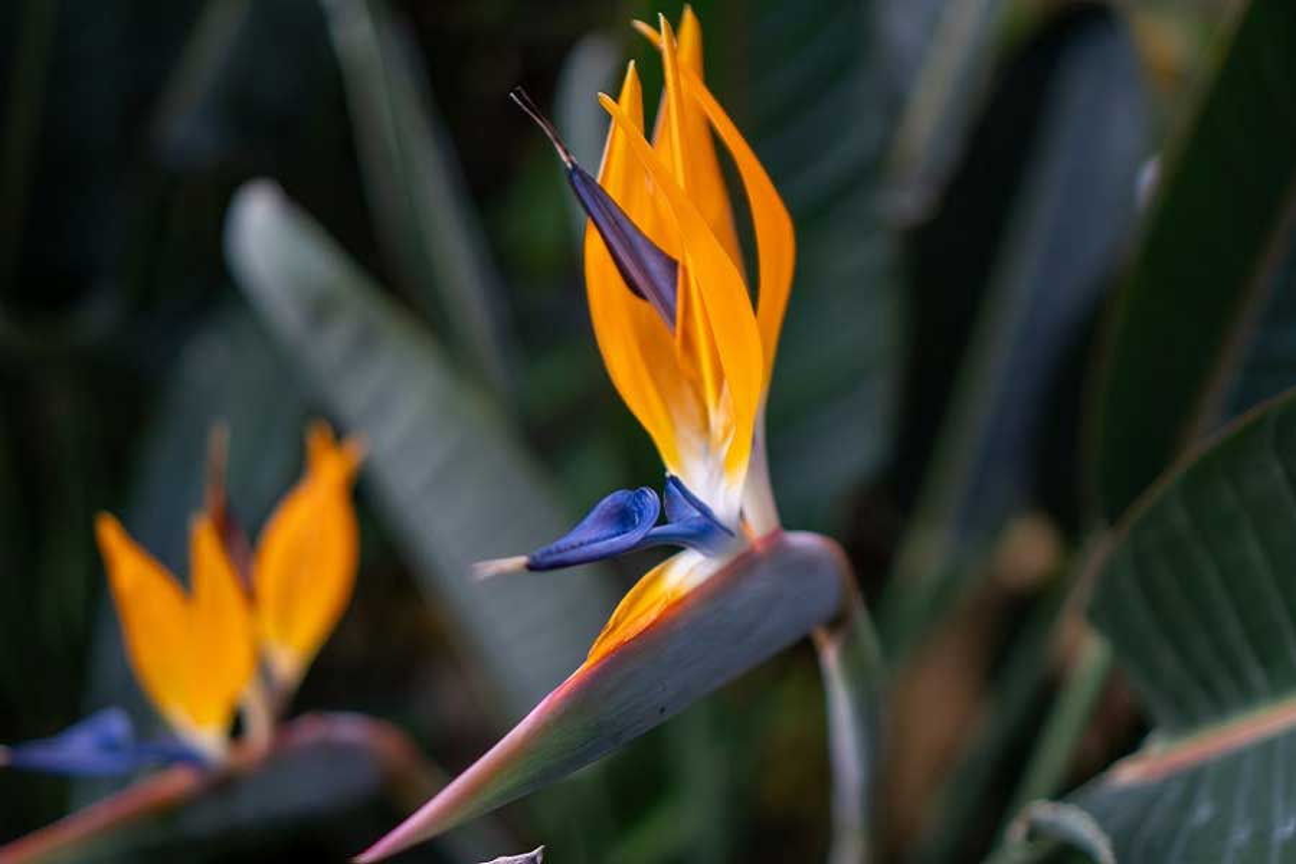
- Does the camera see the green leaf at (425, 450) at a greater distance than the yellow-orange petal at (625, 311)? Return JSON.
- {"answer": true}
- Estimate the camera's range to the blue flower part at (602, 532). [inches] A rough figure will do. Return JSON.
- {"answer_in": 20}
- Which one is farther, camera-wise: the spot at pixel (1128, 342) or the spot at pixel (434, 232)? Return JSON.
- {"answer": "spot at pixel (434, 232)"}
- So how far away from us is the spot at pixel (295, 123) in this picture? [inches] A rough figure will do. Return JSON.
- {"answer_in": 40}
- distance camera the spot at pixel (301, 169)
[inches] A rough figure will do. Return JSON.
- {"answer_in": 41}
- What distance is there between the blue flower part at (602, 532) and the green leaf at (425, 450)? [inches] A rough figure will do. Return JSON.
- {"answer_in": 11}
